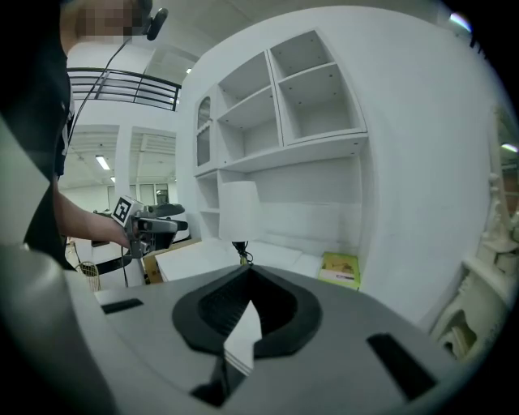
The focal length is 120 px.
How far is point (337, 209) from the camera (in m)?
0.548
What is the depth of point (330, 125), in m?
0.499
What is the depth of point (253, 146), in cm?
78.7
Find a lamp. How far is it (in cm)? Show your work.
Location: (237, 208)
Edges: (220, 223), (260, 223)
Apparent size = 260 - 220 = 40 px
True size ≈ 12.2 cm
Distance from the camera = focal length × true size / apparent size = 120 × 12.2 / 40 = 36.6 cm
